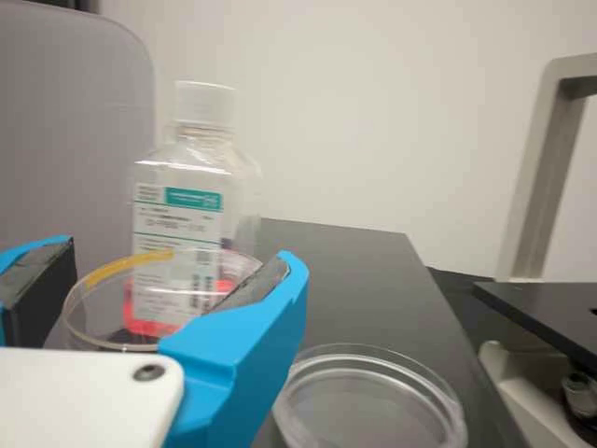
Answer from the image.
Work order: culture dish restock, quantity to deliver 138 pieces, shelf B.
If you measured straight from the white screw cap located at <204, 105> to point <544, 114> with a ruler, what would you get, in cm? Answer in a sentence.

In the real scene, the white screw cap located at <204, 105> and point <544, 114> are separated by 32.1 centimeters, point to point.

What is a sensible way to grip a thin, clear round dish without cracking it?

Gently, by its outer rim

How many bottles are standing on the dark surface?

One bottle

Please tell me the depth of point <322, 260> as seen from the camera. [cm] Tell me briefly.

The camera is separated from point <322, 260> by 47.3 centimeters.

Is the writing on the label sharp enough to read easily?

No, the label is blurry and most of its small print can't be read.

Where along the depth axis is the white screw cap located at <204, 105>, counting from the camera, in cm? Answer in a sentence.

The camera's distance to the white screw cap located at <204, 105> comes out to 25.2 centimeters.

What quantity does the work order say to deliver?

138 pieces

